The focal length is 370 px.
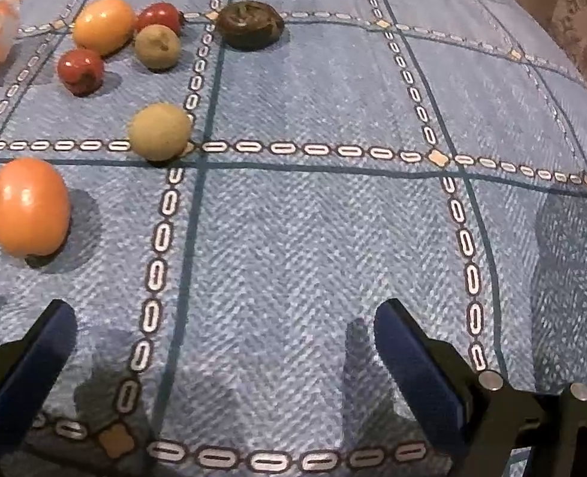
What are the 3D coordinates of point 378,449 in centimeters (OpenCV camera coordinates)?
(3.1, 7.0, 10.7)

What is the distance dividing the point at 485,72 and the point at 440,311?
18.5 cm

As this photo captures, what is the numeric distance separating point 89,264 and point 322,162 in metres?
0.11

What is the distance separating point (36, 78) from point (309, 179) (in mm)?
189

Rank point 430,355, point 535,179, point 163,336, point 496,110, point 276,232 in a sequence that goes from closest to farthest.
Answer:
point 430,355 < point 163,336 < point 276,232 < point 535,179 < point 496,110

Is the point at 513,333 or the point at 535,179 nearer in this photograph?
the point at 513,333

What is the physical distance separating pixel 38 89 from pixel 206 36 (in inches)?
4.58

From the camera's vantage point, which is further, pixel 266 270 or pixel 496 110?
pixel 496 110

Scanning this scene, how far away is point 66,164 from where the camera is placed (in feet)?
0.50

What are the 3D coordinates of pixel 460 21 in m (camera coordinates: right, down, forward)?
(0.155, -0.178, 0.256)

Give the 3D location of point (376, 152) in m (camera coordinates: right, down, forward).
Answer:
(0.041, -0.040, 0.171)

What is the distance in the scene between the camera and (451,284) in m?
0.14

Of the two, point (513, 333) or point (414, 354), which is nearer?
point (414, 354)

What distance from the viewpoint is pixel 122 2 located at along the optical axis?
182mm

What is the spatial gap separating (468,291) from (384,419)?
6.2 cm

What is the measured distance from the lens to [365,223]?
15.2cm

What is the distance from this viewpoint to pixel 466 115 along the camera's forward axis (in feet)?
0.64

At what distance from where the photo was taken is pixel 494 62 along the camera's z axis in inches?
9.08

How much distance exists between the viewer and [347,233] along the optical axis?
149 millimetres

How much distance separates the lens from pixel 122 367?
0.365 ft

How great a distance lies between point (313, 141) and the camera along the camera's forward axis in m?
0.17

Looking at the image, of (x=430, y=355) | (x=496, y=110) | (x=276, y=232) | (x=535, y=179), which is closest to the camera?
(x=430, y=355)

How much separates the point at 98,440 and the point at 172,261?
0.238 feet
